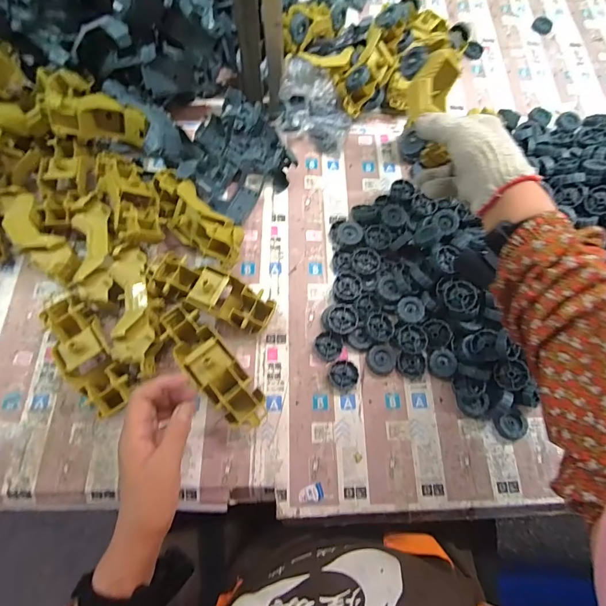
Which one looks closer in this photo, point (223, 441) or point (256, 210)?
point (223, 441)

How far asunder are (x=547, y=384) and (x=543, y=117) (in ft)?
1.890

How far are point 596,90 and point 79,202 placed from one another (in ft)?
3.070

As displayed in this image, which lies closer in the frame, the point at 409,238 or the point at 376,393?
the point at 376,393

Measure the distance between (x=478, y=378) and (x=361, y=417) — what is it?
158mm

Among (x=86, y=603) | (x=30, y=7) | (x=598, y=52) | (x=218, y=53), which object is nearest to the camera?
(x=86, y=603)

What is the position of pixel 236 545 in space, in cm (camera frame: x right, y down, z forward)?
(-8.6, 31.0, 46.1)

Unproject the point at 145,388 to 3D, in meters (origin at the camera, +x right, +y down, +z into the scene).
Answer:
(-0.156, 0.085, 0.356)

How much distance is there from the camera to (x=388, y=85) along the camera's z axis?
0.616 m

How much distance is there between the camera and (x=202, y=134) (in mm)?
570

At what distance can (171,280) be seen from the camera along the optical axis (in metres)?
0.468

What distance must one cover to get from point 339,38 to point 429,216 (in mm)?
403

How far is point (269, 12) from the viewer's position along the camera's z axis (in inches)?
18.36

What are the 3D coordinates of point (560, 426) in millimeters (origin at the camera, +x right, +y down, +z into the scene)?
(201, 97, 282)

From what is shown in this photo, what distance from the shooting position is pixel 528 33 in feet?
2.442

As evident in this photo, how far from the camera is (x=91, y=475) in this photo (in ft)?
1.417

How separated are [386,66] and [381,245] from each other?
1.044 feet

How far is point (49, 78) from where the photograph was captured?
519 millimetres

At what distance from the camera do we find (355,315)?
489 mm

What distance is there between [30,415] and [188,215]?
0.325 m

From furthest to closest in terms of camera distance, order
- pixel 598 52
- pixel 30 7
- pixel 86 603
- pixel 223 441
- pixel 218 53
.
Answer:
pixel 598 52
pixel 218 53
pixel 30 7
pixel 223 441
pixel 86 603

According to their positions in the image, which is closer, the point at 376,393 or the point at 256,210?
the point at 376,393

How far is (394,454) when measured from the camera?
45.3 cm
